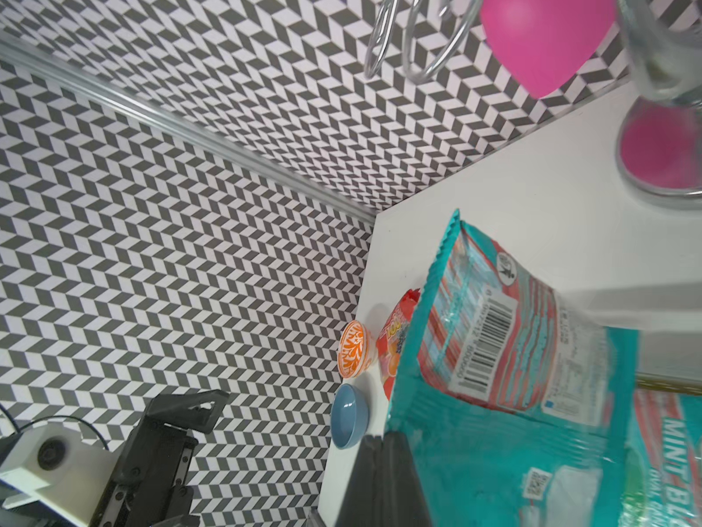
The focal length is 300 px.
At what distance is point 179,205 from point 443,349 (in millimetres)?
661

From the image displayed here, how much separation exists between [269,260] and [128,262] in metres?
0.267

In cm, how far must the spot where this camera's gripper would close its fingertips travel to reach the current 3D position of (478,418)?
4.3

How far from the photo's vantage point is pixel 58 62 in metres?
0.548

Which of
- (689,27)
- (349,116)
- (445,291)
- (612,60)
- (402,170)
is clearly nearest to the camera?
(445,291)

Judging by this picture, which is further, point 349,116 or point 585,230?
point 349,116

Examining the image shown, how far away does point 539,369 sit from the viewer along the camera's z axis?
0.419 feet

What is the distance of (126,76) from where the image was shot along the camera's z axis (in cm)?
55.3

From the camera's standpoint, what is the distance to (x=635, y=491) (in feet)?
0.577

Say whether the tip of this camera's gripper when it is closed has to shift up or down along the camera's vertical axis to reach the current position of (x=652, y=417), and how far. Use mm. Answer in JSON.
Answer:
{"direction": "down", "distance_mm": 43}

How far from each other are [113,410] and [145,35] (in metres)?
0.591

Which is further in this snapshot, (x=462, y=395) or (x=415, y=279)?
(x=415, y=279)

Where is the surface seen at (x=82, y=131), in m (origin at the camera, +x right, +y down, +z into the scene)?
(-0.488, -0.223, 0.559)

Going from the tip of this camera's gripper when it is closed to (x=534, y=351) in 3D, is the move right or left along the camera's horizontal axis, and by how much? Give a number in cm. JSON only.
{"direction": "right", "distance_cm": 7.2}

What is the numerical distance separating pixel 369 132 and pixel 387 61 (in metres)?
0.143

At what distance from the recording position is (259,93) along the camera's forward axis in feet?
1.710

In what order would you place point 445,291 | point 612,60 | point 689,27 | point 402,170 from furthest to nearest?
point 402,170
point 612,60
point 689,27
point 445,291

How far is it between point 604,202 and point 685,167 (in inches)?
2.64

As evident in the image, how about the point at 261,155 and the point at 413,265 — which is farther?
the point at 261,155

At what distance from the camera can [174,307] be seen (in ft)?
1.977

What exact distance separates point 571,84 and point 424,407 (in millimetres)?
435

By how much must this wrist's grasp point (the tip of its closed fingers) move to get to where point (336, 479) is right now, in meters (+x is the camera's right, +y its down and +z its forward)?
(-0.037, 0.375, 0.519)

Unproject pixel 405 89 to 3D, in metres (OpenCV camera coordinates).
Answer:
(0.083, -0.239, 0.441)

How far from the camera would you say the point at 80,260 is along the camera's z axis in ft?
1.785

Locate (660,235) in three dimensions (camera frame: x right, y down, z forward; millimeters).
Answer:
(279, -24, 255)

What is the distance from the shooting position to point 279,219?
71.8cm

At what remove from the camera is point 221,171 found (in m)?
0.663
